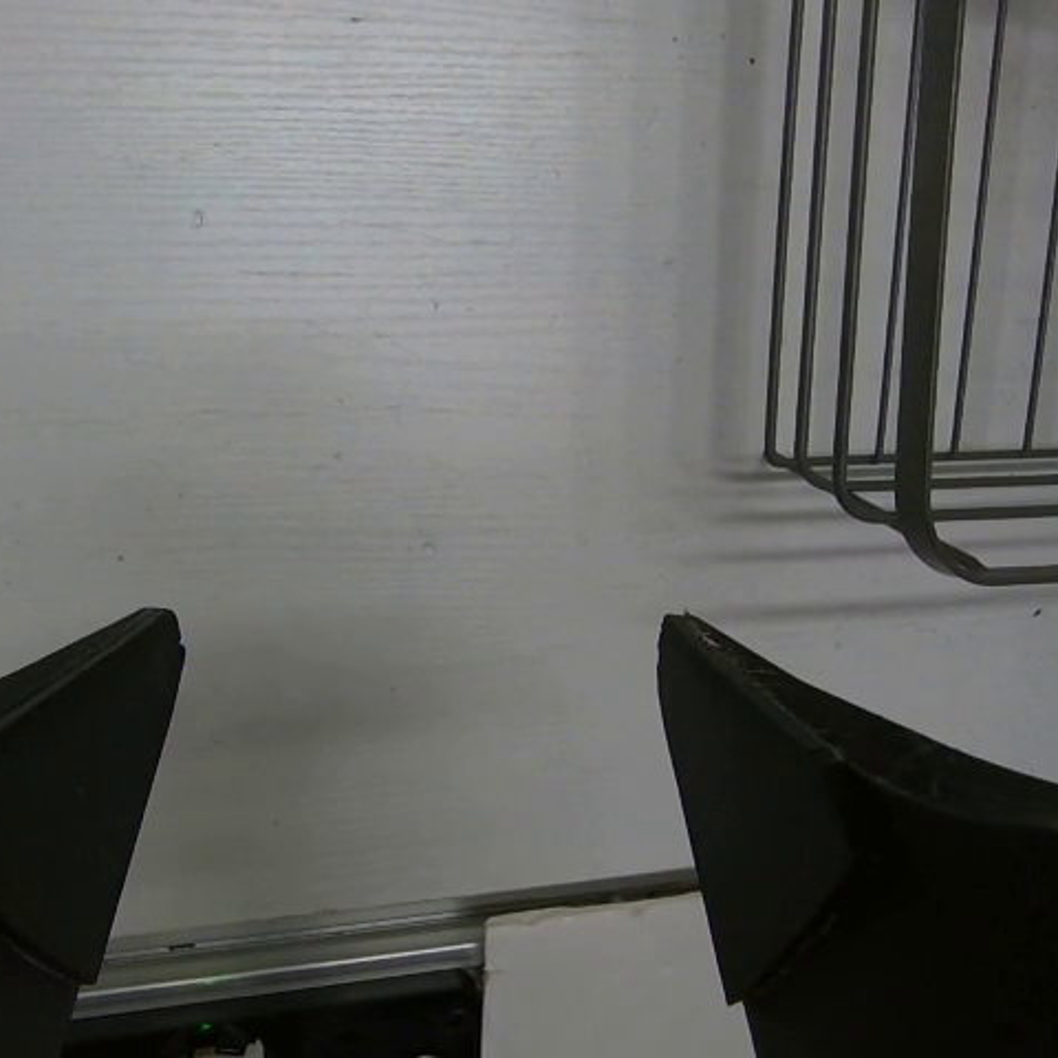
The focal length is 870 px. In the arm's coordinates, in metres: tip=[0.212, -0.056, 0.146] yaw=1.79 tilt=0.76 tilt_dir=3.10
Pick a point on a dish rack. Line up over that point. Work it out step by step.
Dish rack: at (968, 364)
Going straight down, the gripper lands at: (332, 523)
Offset right in the picture: about 0.234 m
Offset up in the picture: about 0.053 m
Picture right, in the arm's axes = (cos(yaw), sin(yaw)) = (cos(1.79), sin(1.79)) = (-0.217, 0.976)
Picture up, in the arm's axes = (-sin(yaw), cos(yaw)) = (-0.976, -0.217)
Move = offset right * picture right + offset up * picture up = 0.234 * (-0.217, 0.976) + 0.053 * (-0.976, -0.217) = (-0.103, 0.217) m
Target = tip + move = (0.212, -0.056) + (-0.103, 0.217) = (0.109, 0.161) m
Length of the move = sqrt((-0.103)^2 + 0.217^2) = 0.240 m
Lined up before moving (within 0.02 m)? 0.240 >= 0.02, so no
